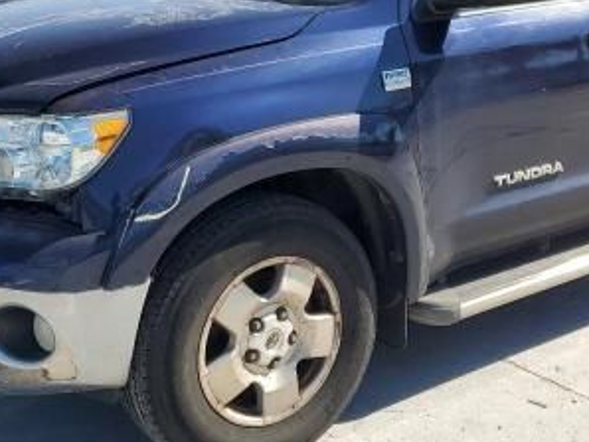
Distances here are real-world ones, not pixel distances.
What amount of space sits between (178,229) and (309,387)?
2.56 feet

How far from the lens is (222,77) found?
2816 millimetres

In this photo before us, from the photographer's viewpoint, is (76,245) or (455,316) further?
(455,316)

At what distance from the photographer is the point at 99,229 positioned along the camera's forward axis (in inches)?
105

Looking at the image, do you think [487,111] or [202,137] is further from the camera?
[487,111]

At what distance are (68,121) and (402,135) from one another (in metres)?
1.07

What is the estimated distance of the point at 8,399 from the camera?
3740 mm

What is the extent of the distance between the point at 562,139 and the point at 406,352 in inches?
42.2

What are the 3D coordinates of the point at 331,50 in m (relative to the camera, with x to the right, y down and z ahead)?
(0.11, -0.53, 3.01)

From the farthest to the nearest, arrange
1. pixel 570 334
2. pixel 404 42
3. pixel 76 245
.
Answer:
pixel 570 334
pixel 404 42
pixel 76 245

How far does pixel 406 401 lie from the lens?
3.61 m

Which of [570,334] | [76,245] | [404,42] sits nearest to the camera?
[76,245]

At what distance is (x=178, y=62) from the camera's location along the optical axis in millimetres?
2817

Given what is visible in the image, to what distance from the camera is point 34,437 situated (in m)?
3.49

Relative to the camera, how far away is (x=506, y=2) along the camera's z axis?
3.31m

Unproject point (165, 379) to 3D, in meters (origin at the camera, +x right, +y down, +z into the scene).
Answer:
(-0.36, 0.44, 2.87)

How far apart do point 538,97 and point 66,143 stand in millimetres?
1716

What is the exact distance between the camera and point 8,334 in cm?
279

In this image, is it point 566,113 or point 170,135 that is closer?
point 170,135

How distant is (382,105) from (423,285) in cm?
66

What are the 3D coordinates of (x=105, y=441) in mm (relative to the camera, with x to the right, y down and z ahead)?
(-629, 733, 3454)

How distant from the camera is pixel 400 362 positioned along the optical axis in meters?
3.93

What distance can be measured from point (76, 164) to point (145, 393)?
69 cm
